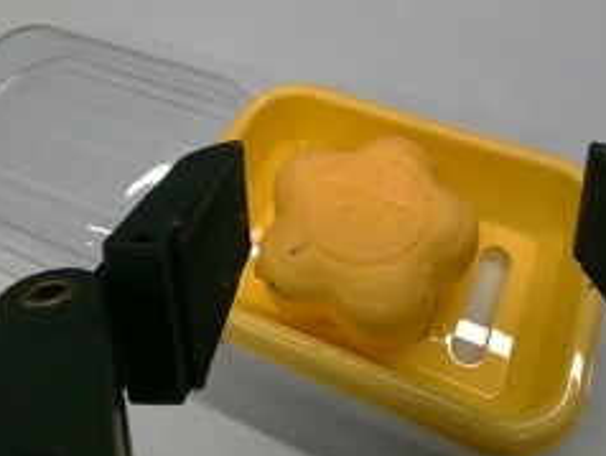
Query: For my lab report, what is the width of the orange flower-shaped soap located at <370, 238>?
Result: 5.9 cm
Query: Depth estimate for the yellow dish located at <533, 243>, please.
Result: 18.9 cm
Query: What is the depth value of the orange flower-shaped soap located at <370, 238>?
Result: 15.1 cm
